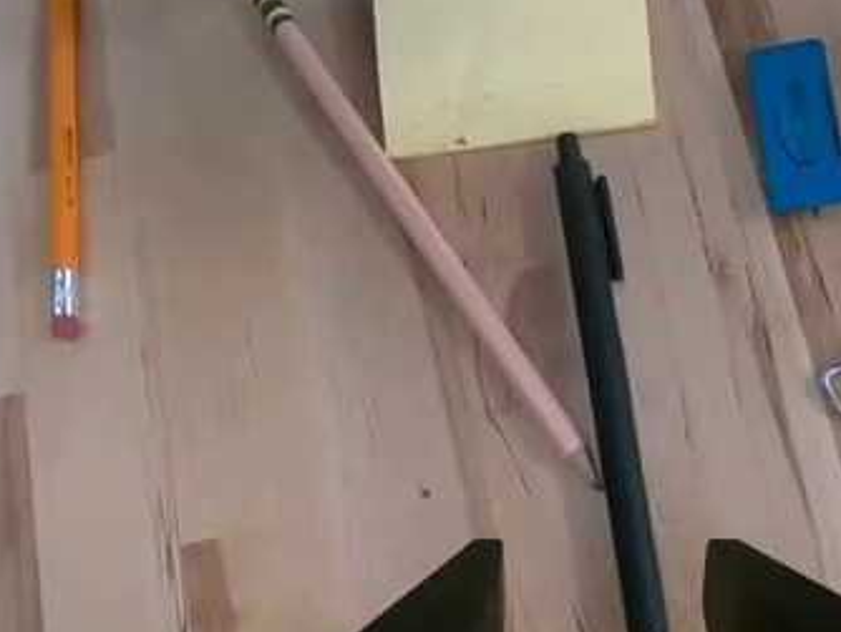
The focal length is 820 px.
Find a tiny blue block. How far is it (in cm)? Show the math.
Pixel: (789, 71)
Edge pixels: (758, 133), (837, 119)
Apparent span = √((837 - 758)² + (133 - 119)²) = 80 px
Physical span ≈ 2.0 cm
Depth = focal length × physical span / apparent span = 820 × 2.0 / 80 = 20.5 cm
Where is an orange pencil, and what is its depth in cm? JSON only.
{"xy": [66, 205], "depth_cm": 24.6}
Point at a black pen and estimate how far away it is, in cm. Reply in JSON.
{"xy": [582, 190], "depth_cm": 21.6}
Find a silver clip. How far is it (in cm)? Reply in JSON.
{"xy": [834, 373], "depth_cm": 20.3}
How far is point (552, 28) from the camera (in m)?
0.228
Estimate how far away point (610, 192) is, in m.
0.221
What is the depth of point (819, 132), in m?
0.208
